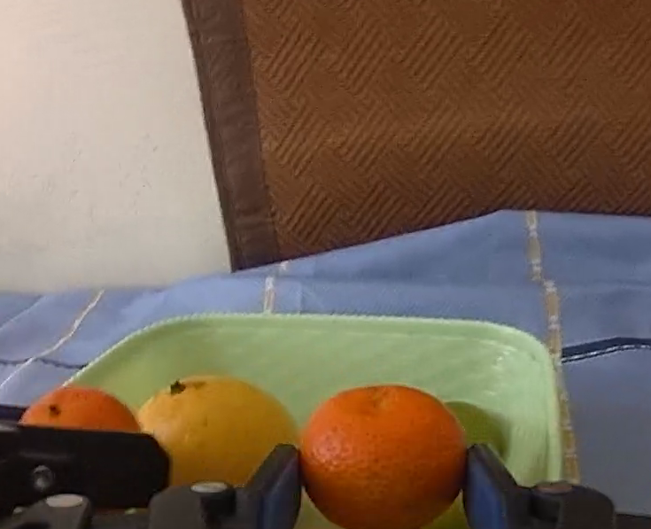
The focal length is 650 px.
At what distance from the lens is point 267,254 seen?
43.3cm

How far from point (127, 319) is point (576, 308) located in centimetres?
28.4

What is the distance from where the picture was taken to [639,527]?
0.082 meters

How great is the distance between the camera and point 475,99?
1.206 ft

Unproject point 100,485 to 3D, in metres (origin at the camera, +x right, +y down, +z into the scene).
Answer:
(-0.046, 0.044, 0.122)

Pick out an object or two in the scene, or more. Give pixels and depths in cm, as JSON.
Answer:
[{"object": "green bowl", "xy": [518, 354], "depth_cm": 22.3}]

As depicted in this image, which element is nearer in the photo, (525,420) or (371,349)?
(525,420)

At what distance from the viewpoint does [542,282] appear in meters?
0.367

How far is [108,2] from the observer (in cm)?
40.6

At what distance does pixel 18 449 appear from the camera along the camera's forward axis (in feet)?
0.347

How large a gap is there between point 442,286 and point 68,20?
31.1 cm

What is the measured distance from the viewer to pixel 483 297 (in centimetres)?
34.8

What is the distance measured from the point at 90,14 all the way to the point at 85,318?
8.28 inches

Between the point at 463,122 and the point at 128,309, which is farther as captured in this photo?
the point at 128,309

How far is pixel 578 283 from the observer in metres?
0.351

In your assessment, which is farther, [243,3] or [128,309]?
[128,309]

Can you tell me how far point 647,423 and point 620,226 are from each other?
15.8cm

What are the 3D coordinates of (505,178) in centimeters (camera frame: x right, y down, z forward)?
(10.6, -5.2, 38.1)
